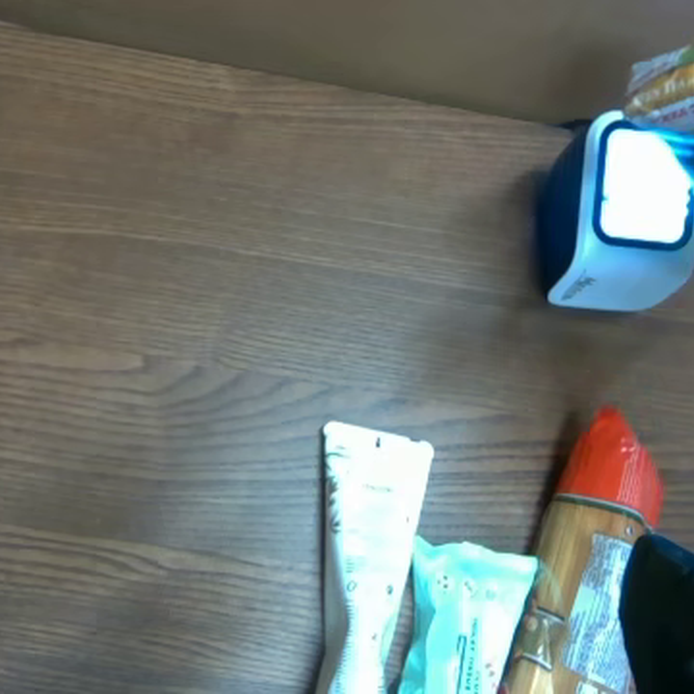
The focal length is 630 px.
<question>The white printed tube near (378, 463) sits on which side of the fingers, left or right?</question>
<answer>Right</answer>
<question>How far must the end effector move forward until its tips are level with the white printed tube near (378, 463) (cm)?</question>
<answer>Approximately 27.2 centimetres</answer>
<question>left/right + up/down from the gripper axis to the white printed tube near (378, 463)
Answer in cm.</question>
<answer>Right 6.3 centimetres, down 18.1 centimetres</answer>
